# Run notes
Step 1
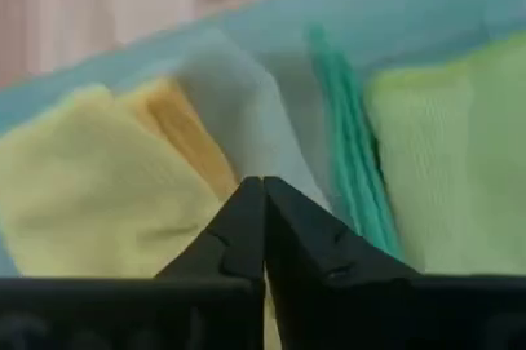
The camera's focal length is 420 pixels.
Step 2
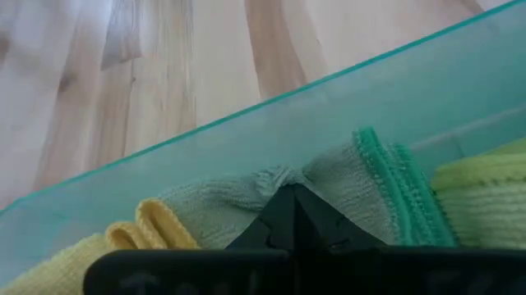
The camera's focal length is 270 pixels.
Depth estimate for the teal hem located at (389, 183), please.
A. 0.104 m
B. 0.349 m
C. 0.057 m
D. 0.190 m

A.

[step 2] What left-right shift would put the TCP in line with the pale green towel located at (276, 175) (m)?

Left: 0.005 m

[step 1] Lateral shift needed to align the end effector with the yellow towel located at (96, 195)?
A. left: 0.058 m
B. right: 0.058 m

A.

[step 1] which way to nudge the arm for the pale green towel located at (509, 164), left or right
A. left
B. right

B.

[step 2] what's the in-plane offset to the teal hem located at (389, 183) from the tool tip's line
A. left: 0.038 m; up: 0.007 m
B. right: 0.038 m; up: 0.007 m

B.

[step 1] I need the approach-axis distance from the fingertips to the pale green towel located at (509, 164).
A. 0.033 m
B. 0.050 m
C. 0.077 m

B.

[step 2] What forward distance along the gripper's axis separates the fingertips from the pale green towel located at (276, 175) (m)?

0.006 m

